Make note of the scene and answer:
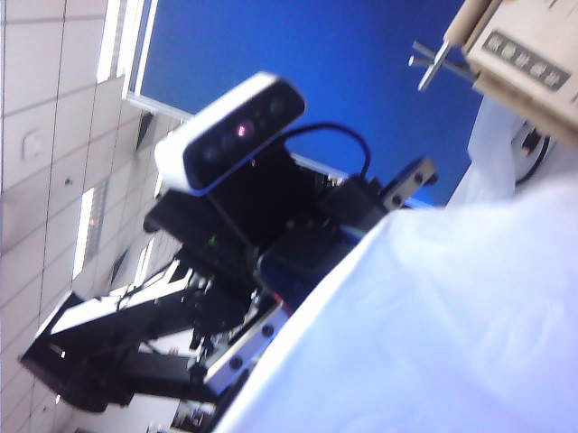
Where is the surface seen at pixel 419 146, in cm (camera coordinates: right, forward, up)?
(16.4, 53.7, 9.0)

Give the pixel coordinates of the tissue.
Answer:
(433, 324)

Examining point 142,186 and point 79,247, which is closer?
point 79,247

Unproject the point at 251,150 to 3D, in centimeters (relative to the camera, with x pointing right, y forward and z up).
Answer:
(-1.9, 18.7, 3.0)

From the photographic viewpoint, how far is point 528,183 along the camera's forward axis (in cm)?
40.3

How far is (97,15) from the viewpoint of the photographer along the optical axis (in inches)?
132.91

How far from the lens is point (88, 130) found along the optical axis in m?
3.870

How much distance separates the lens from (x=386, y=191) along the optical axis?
23.1 cm

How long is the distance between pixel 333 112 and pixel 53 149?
11.719 ft

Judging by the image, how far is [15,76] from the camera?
2708 millimetres

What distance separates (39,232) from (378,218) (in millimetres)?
4150

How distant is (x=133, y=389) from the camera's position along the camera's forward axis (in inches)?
18.32

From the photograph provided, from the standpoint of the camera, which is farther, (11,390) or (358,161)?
(11,390)

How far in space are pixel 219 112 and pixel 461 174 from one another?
445 millimetres

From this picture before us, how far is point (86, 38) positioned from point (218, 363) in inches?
151.54

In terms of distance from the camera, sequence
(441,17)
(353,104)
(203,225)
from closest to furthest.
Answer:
(203,225) → (441,17) → (353,104)

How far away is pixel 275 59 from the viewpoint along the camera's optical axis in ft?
1.681

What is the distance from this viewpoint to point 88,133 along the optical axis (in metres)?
3.882
